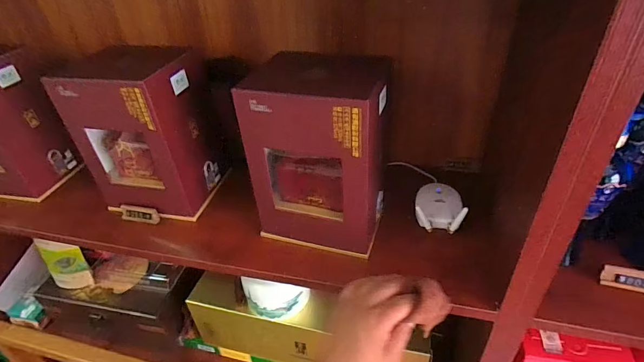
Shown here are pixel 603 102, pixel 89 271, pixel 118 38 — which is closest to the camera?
pixel 603 102

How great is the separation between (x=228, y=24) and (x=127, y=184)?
1.005 feet

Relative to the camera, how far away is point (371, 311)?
1.301ft

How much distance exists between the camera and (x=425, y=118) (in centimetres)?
61.7

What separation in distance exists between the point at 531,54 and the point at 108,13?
70.4 centimetres

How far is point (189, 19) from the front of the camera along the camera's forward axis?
0.617m

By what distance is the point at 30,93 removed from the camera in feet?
2.070

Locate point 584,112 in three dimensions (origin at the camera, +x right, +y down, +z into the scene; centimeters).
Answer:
(19.7, -5.2, 27.7)

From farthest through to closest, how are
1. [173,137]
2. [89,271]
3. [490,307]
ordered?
[89,271], [173,137], [490,307]

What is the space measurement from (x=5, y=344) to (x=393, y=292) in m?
0.739

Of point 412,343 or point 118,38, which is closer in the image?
point 412,343

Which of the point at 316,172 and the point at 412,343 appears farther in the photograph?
the point at 412,343

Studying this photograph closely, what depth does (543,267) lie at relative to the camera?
374 millimetres

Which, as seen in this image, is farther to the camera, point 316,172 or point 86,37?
point 86,37

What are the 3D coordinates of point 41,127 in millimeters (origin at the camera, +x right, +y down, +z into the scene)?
(-499, -95, 656)

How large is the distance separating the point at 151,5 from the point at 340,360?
0.621 metres

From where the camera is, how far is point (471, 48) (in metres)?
0.552

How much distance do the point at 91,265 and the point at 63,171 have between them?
0.878 ft

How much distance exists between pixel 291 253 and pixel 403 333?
0.634ft

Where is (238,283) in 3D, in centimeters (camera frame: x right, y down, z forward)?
(-15.7, 19.4, 69.8)

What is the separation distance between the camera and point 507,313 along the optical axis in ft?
1.386

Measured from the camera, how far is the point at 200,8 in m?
0.606

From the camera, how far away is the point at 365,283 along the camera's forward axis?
0.438m
